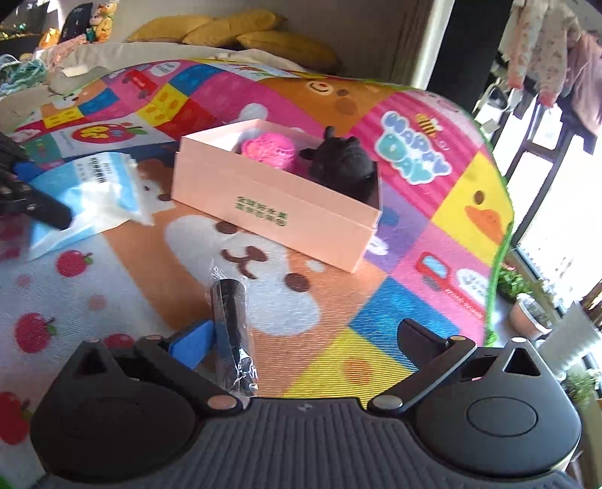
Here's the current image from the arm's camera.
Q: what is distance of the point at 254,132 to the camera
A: 389 mm
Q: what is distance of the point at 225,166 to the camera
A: 232 mm
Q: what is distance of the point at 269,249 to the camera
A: 249 mm
